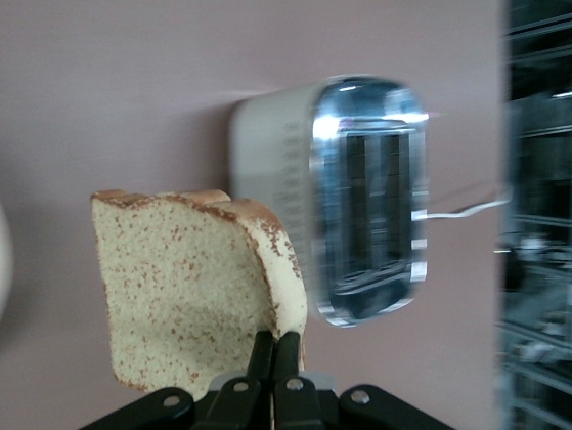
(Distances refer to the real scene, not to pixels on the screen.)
- distance between point (137, 151) and point (194, 25): 6.3 inches.
- depth to point (137, 151): 17.0 inches.
- point (468, 425) range from camera: 35.4 inches.
